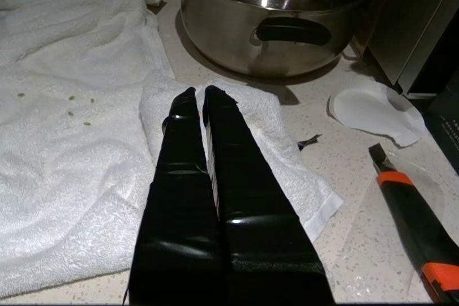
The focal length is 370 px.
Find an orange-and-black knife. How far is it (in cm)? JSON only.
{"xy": [455, 285], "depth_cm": 28.0}
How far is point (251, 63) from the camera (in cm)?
44.8
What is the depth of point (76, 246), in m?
0.30
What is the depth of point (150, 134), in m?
0.38
